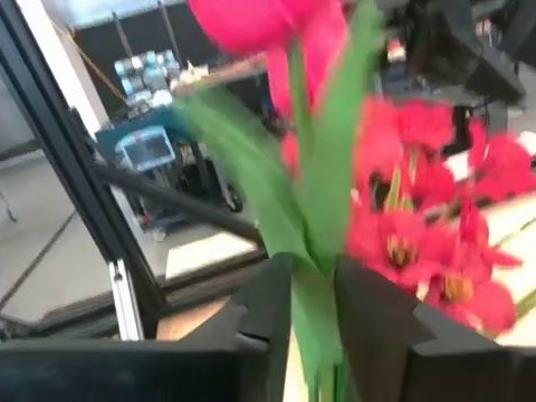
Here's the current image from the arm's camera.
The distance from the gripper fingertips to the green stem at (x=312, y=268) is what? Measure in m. Around 0.002 m, I'd say.
